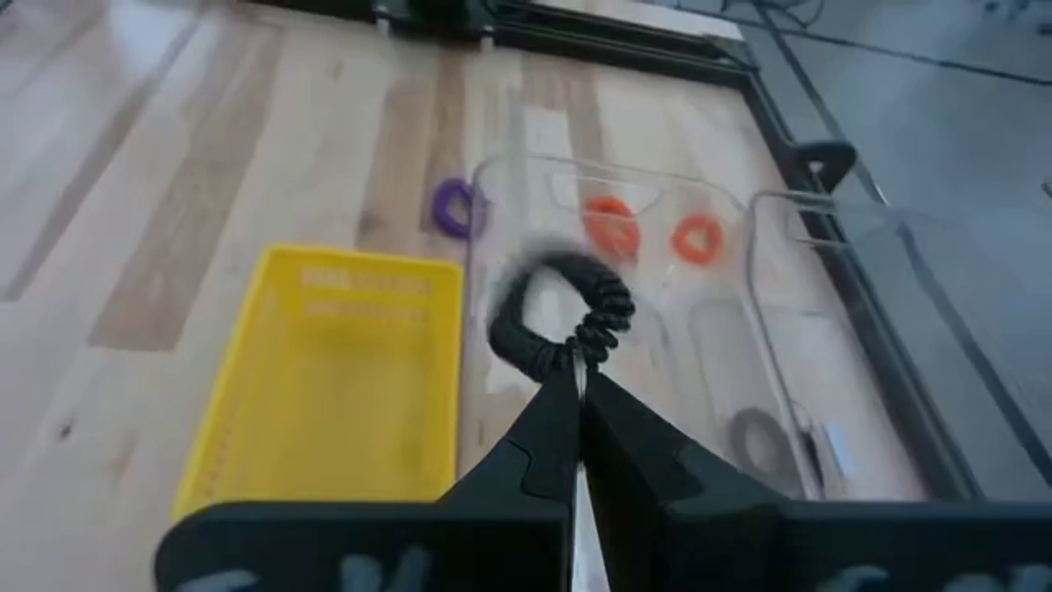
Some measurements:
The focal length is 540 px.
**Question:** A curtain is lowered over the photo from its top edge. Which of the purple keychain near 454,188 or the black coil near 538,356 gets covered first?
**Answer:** the purple keychain

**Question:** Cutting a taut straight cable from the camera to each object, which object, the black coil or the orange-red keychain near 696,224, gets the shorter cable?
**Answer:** the black coil

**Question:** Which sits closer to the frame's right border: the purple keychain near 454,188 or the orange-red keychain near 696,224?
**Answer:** the orange-red keychain

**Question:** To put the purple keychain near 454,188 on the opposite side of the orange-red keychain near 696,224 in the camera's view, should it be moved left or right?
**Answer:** right

